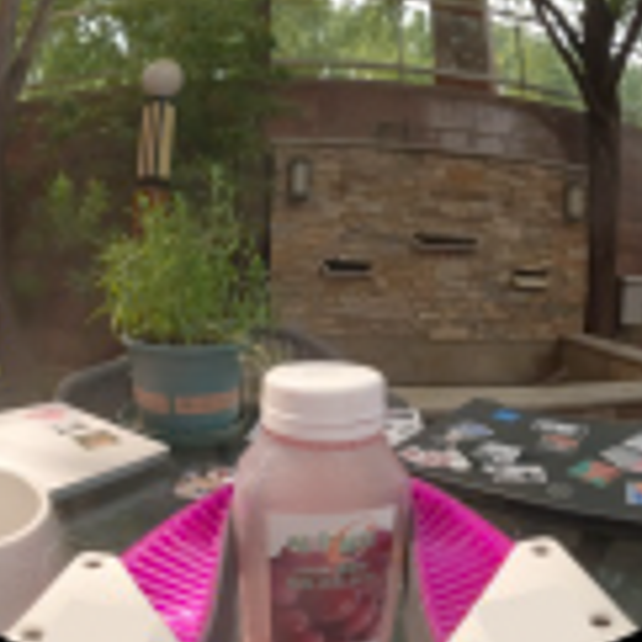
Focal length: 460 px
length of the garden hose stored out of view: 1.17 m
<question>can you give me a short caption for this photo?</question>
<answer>pink drink bottle on an outdoor patio table</answer>
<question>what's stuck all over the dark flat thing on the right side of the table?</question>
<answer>lots of colorful stickers</answer>
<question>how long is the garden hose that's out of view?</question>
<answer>1.17 m</answer>
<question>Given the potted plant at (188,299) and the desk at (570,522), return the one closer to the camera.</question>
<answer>The desk is closer.</answer>
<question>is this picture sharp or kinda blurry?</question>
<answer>it's pretty blurry and low-res, with soft daylight.</answer>
